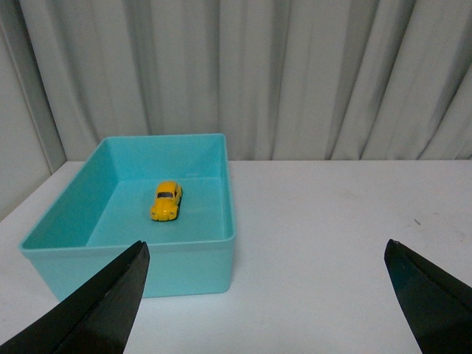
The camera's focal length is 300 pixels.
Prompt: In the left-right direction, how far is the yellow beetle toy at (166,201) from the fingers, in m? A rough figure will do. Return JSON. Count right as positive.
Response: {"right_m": -0.13}

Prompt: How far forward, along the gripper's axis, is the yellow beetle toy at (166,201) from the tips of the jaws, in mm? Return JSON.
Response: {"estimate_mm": 336}

